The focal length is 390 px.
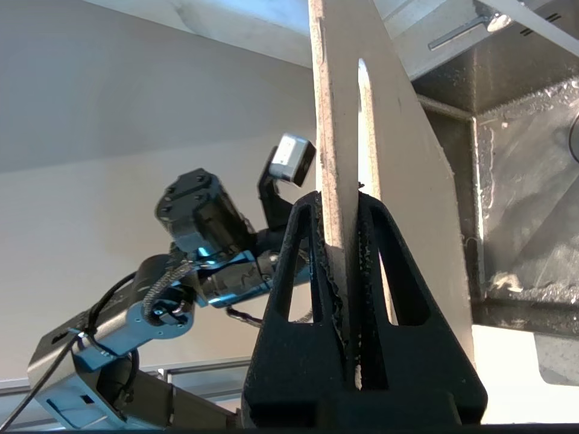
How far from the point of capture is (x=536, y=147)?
66.4 cm

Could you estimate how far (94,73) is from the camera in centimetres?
62.2

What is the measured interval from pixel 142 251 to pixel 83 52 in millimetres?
325

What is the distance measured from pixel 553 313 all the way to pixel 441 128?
0.38 metres

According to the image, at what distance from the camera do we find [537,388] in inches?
16.50

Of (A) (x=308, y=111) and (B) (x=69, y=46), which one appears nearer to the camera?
(B) (x=69, y=46)

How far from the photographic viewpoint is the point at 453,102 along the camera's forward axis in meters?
0.72

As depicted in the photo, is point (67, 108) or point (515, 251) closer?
point (67, 108)

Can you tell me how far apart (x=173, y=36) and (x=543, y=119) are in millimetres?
657

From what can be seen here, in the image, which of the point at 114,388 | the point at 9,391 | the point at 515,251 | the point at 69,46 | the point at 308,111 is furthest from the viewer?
the point at 308,111

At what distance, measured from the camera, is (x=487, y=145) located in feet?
2.44

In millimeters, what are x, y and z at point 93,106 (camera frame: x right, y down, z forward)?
(-307, -172, 616)

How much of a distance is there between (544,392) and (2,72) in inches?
31.70

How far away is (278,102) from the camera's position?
784 mm

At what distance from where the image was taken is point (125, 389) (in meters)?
0.41

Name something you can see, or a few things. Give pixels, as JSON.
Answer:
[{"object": "board", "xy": [337, 121]}]

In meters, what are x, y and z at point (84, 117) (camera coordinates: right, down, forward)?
(-0.317, -0.154, 0.609)

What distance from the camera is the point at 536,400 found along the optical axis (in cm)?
41.9
